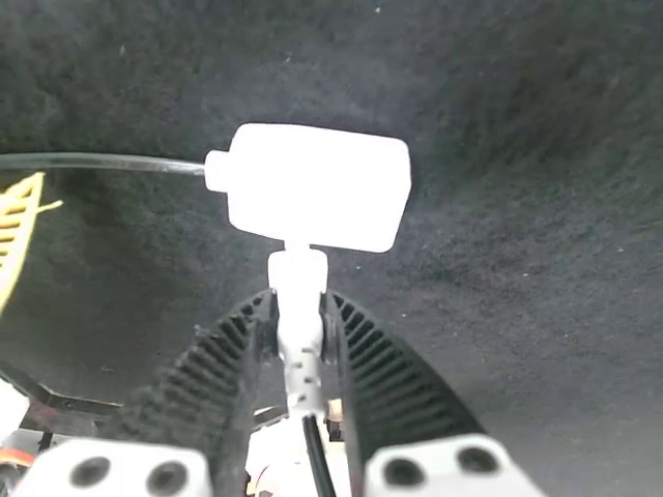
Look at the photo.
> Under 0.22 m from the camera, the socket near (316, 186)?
yes
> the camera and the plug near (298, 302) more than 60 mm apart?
yes
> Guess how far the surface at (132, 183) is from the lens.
It's about 14.7 cm away.
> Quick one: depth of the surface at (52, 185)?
Around 14.9 cm.
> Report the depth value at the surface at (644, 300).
Roughly 17.8 cm from the viewpoint.
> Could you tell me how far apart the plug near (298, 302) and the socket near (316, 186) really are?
3.2 cm
